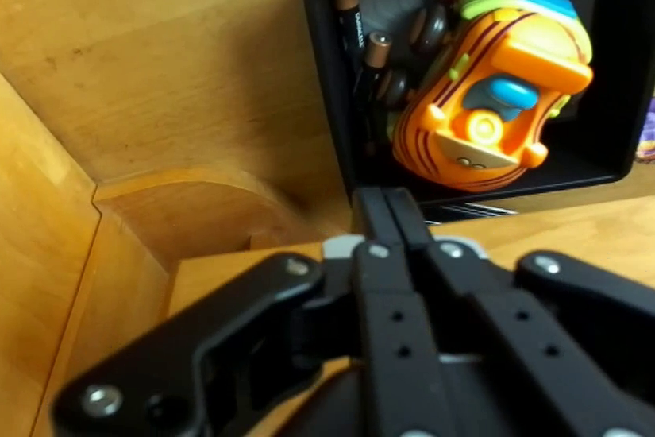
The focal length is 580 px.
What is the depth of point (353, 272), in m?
0.121
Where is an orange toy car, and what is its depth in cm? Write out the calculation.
Pixel: (508, 76)
Edges: (446, 185), (546, 5)
Size in pixels = √((546 - 446)² + (185 - 5)²) = 206 px
Actual size ≈ 10.8 cm
Depth = focal length · actual size / size in pixels = 580 · 10.8 / 206 = 30.4 cm
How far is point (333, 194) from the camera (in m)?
0.437
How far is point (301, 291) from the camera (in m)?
0.114
